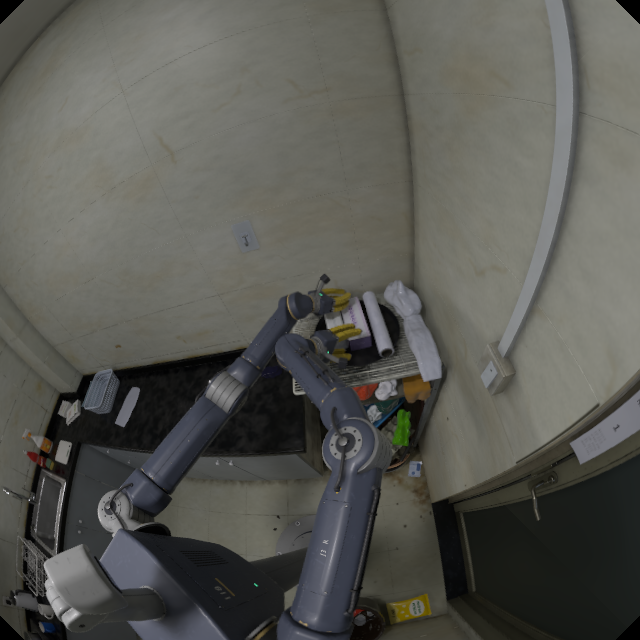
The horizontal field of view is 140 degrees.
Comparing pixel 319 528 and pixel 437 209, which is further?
pixel 437 209

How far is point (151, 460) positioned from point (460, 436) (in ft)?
3.049

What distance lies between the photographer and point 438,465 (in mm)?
1051

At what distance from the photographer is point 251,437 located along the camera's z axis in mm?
1020

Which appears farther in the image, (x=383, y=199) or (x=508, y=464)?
(x=383, y=199)

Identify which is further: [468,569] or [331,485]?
[468,569]

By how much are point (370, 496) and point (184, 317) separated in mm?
1117

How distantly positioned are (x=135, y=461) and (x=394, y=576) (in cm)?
182.5

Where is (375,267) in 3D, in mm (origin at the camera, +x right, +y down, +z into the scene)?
(222, -210, 1020)

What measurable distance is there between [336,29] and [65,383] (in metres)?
2.526

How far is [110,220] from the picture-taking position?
742 mm

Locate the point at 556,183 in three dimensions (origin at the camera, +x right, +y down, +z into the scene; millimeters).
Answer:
(297, -171, 201)

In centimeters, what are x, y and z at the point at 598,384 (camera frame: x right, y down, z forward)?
(36.4, 8.4, 19.5)

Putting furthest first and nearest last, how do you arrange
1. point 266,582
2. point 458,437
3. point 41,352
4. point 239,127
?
point 41,352 → point 458,437 → point 239,127 → point 266,582

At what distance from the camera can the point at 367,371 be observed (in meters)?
0.826

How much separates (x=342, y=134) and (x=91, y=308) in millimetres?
1435

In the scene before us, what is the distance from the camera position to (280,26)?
15.19 inches

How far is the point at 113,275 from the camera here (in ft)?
3.014

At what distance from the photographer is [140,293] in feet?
3.310

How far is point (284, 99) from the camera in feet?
1.844

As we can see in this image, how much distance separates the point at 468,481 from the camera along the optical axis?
0.676m

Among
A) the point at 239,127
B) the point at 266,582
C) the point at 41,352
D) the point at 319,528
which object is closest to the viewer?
the point at 319,528

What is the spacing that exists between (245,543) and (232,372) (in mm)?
1430
